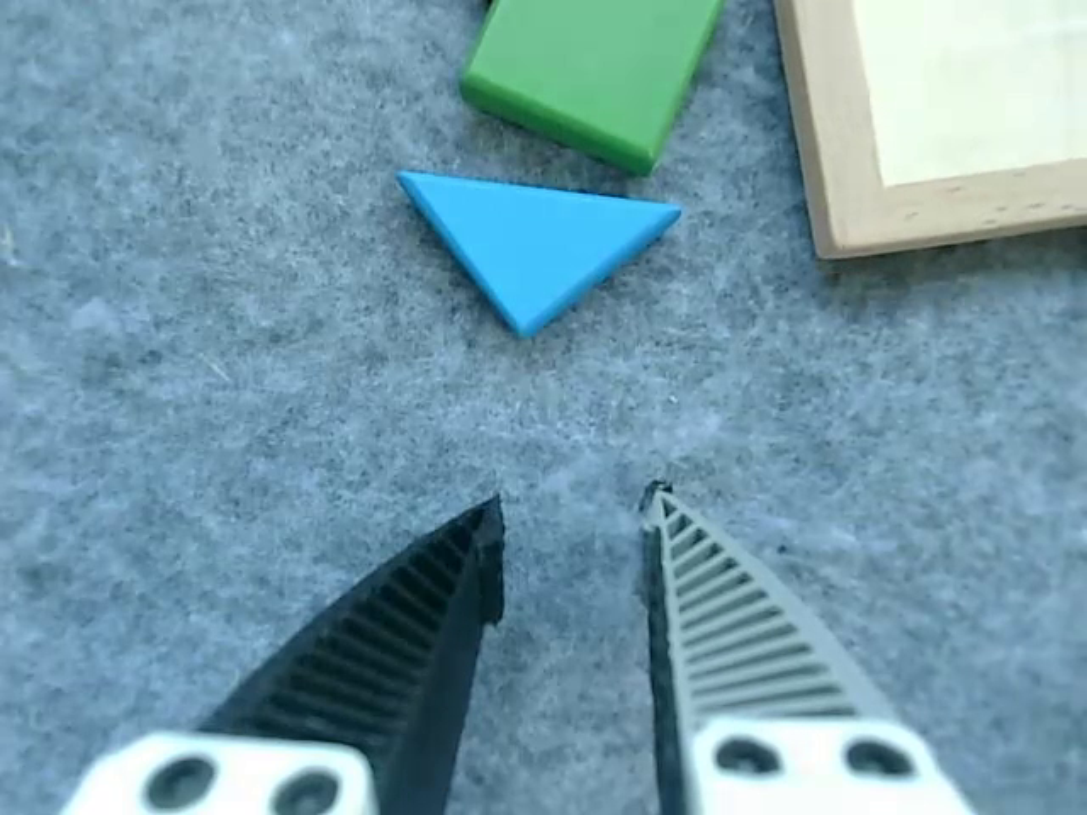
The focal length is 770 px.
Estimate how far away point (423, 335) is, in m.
0.129
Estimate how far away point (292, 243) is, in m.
0.129
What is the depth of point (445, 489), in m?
0.127
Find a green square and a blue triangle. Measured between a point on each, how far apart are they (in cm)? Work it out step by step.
Green square: at (595, 58), depth ≈ 12.2 cm
Blue triangle: at (535, 247), depth ≈ 12.2 cm
Offset in the image plane ≈ 3.1 cm
Depth offset = 12.2 − 12.2 = 0.0 cm
Total distance = √(offset in the image plane² + depth offset²) = √(3.1² + 0.0²) = 3.1 cm
